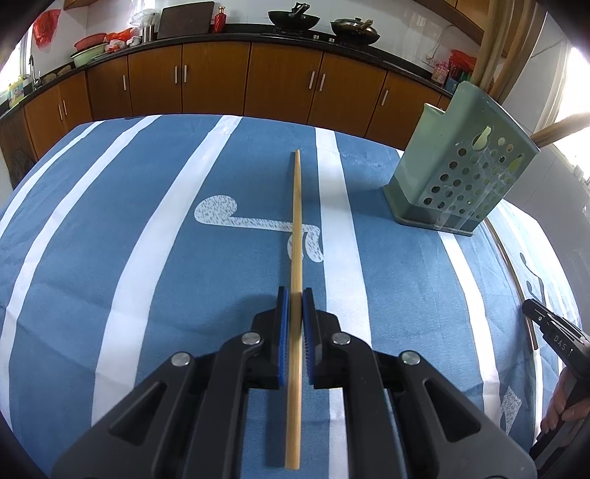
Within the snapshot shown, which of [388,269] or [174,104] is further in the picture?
[174,104]

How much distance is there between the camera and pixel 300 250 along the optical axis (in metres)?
0.150

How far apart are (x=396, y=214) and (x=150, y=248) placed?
210 mm

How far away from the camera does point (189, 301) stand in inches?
4.67

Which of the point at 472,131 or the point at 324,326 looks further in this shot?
the point at 472,131

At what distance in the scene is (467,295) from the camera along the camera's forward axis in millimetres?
159

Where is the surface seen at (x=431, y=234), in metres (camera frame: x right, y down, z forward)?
(0.139, -0.006, 0.200)

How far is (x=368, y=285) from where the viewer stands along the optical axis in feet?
0.489

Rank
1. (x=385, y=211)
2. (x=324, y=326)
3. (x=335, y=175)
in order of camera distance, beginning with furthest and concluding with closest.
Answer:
1. (x=335, y=175)
2. (x=385, y=211)
3. (x=324, y=326)

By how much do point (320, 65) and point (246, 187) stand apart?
1.179 meters

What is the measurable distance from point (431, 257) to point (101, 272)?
26.6cm

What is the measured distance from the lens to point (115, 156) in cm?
19.0

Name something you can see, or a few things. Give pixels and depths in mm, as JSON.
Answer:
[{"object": "holder", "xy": [460, 177], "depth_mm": 154}, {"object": "tabletop", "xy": [147, 258], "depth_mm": 129}]

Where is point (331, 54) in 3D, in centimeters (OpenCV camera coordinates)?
(19.7, -98.4, 88.8)

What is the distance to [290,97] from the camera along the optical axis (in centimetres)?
109.1

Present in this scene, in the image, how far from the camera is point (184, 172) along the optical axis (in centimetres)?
18.9

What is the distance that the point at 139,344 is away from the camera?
95 mm

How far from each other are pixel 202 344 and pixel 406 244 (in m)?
0.175
